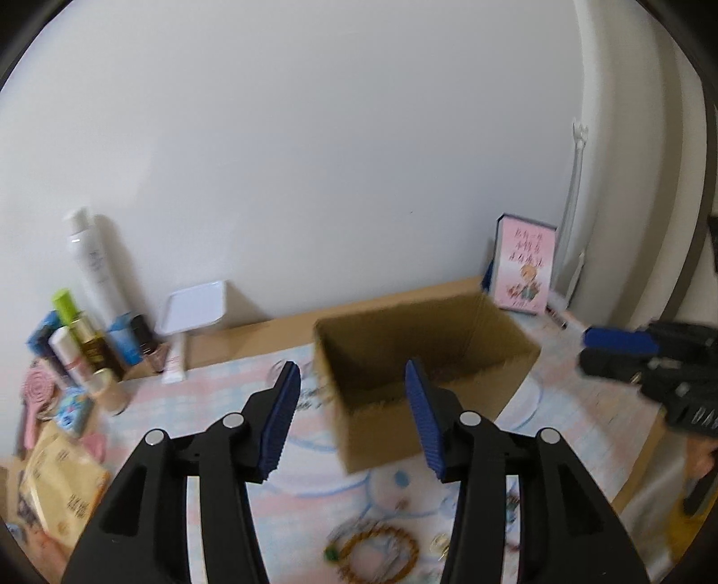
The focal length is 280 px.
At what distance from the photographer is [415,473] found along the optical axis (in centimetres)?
22.1

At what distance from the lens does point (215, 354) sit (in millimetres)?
345

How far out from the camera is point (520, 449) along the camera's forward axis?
0.205 feet

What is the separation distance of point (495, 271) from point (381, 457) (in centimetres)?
33.8

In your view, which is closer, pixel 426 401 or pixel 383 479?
pixel 426 401

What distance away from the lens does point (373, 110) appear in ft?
1.005

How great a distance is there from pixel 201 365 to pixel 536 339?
49.6 centimetres

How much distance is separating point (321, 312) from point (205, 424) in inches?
9.47

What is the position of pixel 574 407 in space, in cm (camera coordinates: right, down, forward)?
(28.8, 13.9, 25.8)

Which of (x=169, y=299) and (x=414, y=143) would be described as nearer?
(x=169, y=299)

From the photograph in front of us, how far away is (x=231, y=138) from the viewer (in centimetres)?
26.7

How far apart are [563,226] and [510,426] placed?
60.4cm

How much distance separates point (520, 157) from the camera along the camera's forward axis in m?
0.422

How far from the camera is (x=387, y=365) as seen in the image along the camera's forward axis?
0.916 feet

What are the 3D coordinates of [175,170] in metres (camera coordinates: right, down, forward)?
(-0.221, -0.162, 0.258)

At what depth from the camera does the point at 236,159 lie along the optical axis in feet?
0.933

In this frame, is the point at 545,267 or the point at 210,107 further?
the point at 545,267
